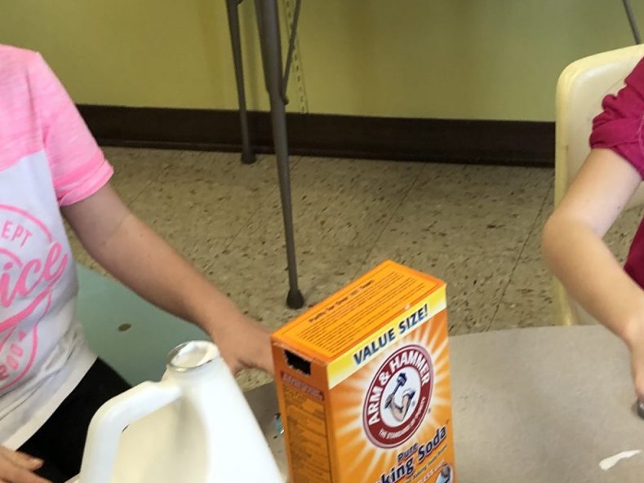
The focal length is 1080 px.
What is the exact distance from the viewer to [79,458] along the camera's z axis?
1.13 meters

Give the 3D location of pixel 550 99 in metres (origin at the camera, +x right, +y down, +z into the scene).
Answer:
(0.55, -0.34, 2.57)

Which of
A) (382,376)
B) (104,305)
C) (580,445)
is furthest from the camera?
(104,305)

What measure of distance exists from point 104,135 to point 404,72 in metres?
0.90

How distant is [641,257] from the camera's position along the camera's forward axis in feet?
3.80

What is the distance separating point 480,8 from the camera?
2.53 m

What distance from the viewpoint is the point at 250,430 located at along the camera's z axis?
22.6 inches

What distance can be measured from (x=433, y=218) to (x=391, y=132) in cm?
37

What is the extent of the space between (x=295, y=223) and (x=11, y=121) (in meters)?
1.50

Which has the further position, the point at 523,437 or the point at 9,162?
the point at 9,162

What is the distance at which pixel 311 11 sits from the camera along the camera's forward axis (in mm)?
2690

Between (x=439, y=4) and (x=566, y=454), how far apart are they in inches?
75.5

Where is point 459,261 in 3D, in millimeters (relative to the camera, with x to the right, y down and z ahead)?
(296, 43, 2315)

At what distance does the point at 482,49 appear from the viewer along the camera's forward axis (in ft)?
8.49

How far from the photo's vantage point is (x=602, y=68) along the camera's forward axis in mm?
1127

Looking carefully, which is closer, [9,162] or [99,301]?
[9,162]

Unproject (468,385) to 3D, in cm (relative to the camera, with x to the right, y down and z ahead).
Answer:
(12, 12, 89)

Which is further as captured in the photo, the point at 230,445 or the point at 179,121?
the point at 179,121

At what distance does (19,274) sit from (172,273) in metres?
0.15

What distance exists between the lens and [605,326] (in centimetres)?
88

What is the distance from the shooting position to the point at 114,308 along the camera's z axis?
1.41 meters

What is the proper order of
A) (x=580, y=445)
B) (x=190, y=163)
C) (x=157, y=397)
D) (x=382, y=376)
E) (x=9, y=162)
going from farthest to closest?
(x=190, y=163), (x=9, y=162), (x=580, y=445), (x=382, y=376), (x=157, y=397)

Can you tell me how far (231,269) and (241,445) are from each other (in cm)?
184
